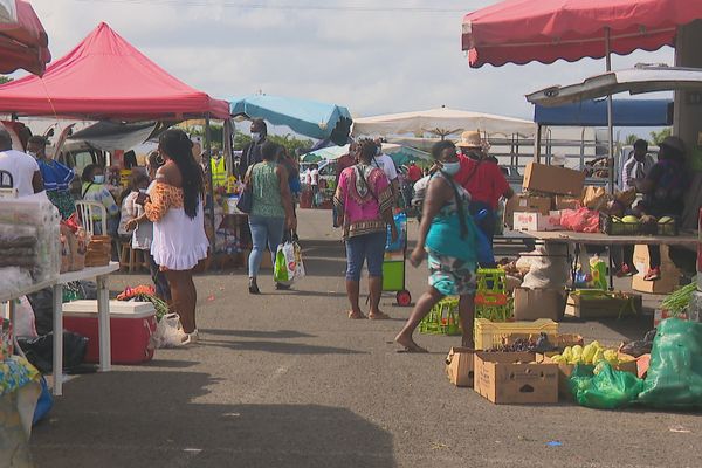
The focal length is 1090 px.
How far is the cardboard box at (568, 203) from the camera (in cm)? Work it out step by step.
Edges: (554, 202), (581, 202)
Real size ≈ 31.0 cm
Size in the image = 581 - 554 = 27 px
Depth = focal length · real size / size in the image = 1090 · 31.0 / 27 = 1251.5 cm
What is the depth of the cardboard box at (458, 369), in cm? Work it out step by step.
Edges: (459, 347), (459, 387)
Real size ≈ 30.8 cm
Size in the image = 387 - 347 = 40 px
Depth = focal length · real size / size in the image = 1090 · 30.8 / 40 = 839.3 cm
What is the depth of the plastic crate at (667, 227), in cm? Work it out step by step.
Edges: (657, 226), (678, 226)
Real size ≈ 21.9 cm
Size in the image = 678 - 657 = 21 px
Depth = focal length · real size / size in the image = 1090 · 21.9 / 21 = 1136.7 cm
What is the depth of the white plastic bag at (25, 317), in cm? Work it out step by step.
Edges: (20, 296), (26, 338)
Real size ≈ 32.2 cm
Size in the image = √((26 - 20)² + (338 - 296)²) = 42 px
Depth = focal length · real size / size in the image = 1090 · 32.2 / 42 = 835.7 cm
